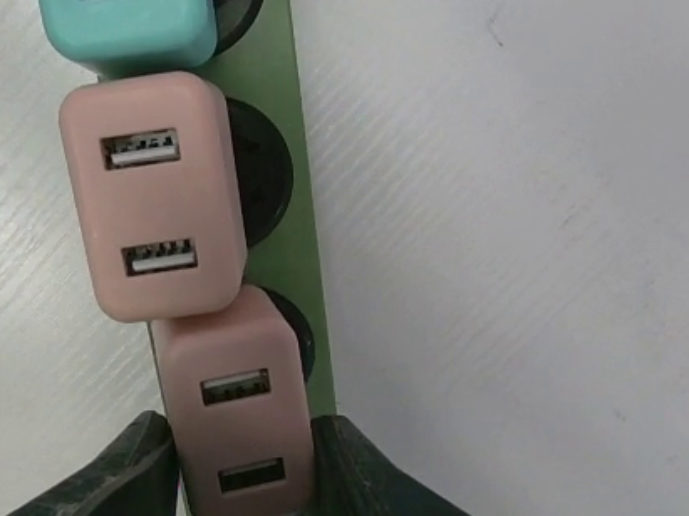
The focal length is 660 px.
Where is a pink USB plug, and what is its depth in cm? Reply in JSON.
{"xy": [230, 366], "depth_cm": 11.2}
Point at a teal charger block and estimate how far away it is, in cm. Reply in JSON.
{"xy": [124, 5], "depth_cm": 9.3}
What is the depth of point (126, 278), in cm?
10.4
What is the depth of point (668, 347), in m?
0.197
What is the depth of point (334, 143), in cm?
17.3
